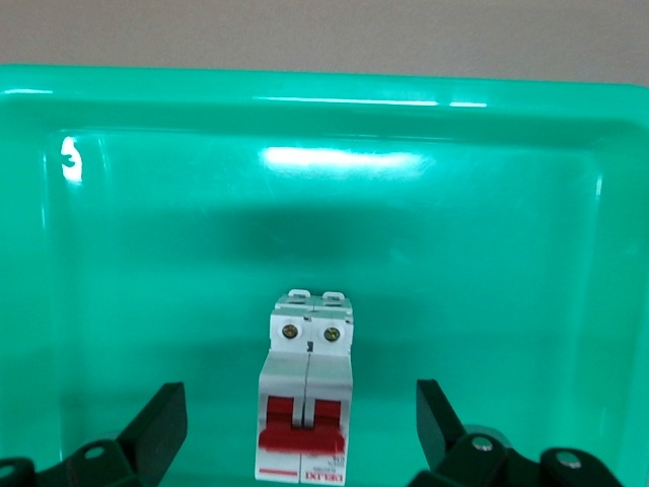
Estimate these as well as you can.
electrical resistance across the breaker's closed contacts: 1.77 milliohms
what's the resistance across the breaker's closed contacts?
it's 1.77 milliohms.
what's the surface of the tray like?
it's smooth and glossy, with bright light reflections on it.
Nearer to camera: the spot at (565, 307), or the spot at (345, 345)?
the spot at (345, 345)
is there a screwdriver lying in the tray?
no
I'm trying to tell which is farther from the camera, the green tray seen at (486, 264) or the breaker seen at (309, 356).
the green tray
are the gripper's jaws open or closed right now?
open
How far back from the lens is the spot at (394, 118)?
~17.8 cm
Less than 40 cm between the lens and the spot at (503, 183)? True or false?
true
